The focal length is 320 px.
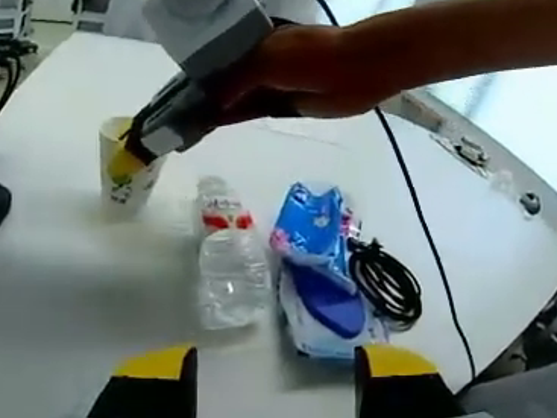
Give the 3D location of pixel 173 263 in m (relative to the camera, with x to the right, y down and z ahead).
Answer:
(-0.096, 0.050, 0.279)

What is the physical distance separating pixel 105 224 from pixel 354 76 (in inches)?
10.05

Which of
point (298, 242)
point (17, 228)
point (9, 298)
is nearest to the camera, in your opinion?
point (9, 298)

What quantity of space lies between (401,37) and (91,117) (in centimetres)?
44.6

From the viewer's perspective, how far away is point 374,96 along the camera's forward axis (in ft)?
0.593

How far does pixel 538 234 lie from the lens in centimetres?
106.3

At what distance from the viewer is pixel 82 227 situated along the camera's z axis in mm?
264

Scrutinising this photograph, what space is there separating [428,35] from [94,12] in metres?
2.801

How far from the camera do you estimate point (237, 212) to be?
28.8cm

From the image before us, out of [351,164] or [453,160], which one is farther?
[453,160]

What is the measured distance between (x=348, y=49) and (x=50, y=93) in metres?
0.524

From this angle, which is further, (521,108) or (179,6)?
(521,108)

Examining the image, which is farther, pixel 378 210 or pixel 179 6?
pixel 378 210

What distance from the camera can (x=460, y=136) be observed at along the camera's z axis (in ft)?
8.078

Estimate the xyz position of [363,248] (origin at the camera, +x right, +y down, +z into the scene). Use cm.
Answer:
(10.5, 4.9, 38.5)

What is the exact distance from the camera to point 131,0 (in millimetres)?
888

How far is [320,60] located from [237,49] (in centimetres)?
5.1

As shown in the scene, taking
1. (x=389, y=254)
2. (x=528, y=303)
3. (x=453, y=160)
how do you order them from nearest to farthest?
(x=389, y=254) → (x=528, y=303) → (x=453, y=160)

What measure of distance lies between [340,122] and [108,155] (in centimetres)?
78.9

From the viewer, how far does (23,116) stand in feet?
1.151

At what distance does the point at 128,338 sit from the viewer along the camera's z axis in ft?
0.669

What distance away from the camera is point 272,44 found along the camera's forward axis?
0.577 feet

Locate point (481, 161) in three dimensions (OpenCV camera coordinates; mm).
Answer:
(1199, -277, 1603)
